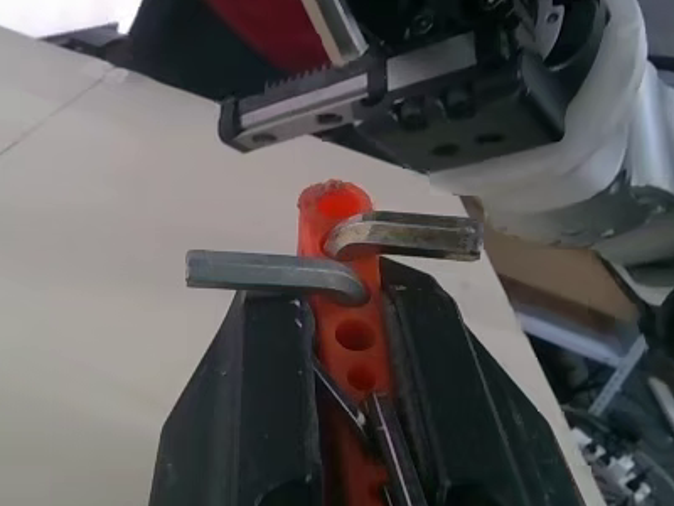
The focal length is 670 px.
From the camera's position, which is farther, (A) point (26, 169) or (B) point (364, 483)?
(A) point (26, 169)

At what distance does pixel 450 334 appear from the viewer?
3.00 inches

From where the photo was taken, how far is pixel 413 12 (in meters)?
0.118

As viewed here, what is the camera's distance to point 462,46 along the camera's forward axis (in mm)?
118

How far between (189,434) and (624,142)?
152mm

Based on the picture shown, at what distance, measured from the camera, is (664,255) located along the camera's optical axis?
9.07 inches

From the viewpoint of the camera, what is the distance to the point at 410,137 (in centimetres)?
12.6

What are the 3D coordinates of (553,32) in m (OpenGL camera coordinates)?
(0.043, 0.044, -0.135)

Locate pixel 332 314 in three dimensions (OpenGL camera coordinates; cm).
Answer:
(-0.1, -0.7, -8.1)

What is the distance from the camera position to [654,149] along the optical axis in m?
0.193

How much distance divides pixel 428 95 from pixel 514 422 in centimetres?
6.7

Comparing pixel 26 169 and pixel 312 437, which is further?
pixel 26 169

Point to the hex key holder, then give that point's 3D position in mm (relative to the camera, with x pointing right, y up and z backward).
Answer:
(342,324), at (1, -9, -80)

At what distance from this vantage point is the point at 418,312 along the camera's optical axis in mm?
79

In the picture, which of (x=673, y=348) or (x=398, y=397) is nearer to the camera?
(x=398, y=397)

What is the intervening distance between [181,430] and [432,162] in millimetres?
87

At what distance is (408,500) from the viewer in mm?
63
